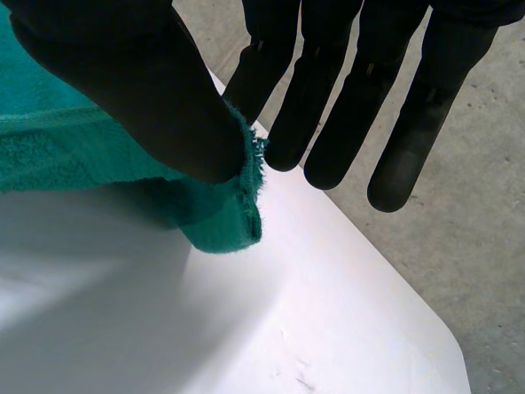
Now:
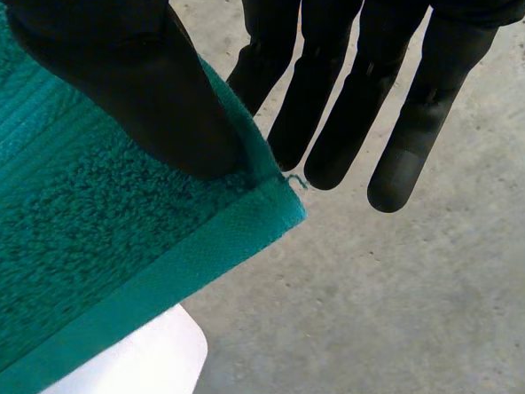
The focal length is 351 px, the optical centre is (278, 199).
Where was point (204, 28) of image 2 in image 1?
out of view
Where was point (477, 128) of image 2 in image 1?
out of view
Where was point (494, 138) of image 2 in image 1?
out of view
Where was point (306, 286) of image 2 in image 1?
out of view
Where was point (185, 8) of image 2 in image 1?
out of view
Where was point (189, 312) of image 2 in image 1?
[427, 303]
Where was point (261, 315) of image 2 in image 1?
out of view
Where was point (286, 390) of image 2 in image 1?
out of view
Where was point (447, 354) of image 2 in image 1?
out of view
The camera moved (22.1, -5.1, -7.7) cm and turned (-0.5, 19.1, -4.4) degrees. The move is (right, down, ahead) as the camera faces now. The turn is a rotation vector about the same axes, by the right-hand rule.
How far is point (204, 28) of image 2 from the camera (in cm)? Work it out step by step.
Same point in image 1: out of view, so can't triangulate
Depth ≈ 62.7 cm
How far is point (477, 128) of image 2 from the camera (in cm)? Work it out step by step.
Same point in image 1: out of view, so can't triangulate
Depth ≈ 61.5 cm
